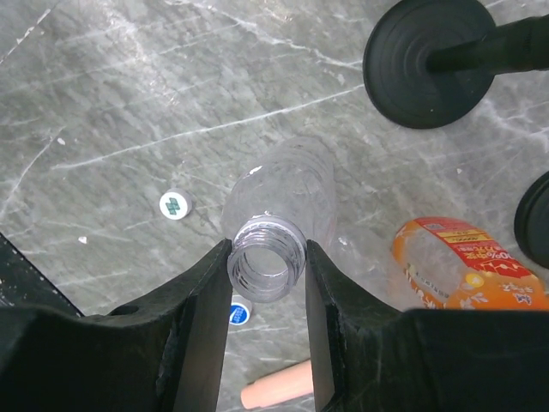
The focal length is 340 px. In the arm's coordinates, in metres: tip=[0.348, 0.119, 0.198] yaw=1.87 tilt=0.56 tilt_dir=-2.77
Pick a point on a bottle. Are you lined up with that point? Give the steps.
Bottle: pixel (280, 205)
Where the gripper would land: (268, 246)
Offset right in the picture ~ 0.005 m
Offset up in the picture ~ 0.012 m
Picture right, in the arm's axes = (cos(yaw), sin(yaw)) = (cos(1.87), sin(1.87)) = (-0.295, 0.956)
Picture up, in the arm's axes = (-sin(yaw), cos(yaw)) = (-0.956, -0.295)
Move = offset right * picture right + offset up * picture up = 0.005 * (-0.295, 0.956) + 0.012 * (-0.956, -0.295) = (-0.013, 0.001) m
New position = tip + move = (0.348, 0.119) + (-0.013, 0.001) = (0.335, 0.120) m
Distance to move = sqrt((-0.013)**2 + 0.001**2) = 0.013 m
Lined up (within 0.02 m)? 0.013 < 0.02, so yes
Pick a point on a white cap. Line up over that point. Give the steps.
White cap: pixel (176, 202)
Where the gripper would land: (268, 246)
Offset right in the picture ~ -0.109 m
Offset up in the picture ~ -0.037 m, ignoring height (the point only appears above the landing spot because of the viewpoint)
Picture right, in the arm's axes = (cos(yaw), sin(yaw)) = (cos(1.87), sin(1.87)) = (-0.295, 0.956)
Picture up, in the arm's axes = (-sin(yaw), cos(yaw)) = (-0.956, -0.295)
Move = offset right * picture right + offset up * picture up = -0.109 * (-0.295, 0.956) + (-0.037) * (-0.956, -0.295) = (0.068, -0.093) m
New position = tip + move = (0.348, 0.119) + (0.068, -0.093) = (0.416, 0.026) m
Distance to move = sqrt(0.068**2 + (-0.093)**2) = 0.115 m
Lined up before moving (within 0.02 m)? 0.115 >= 0.02, so no
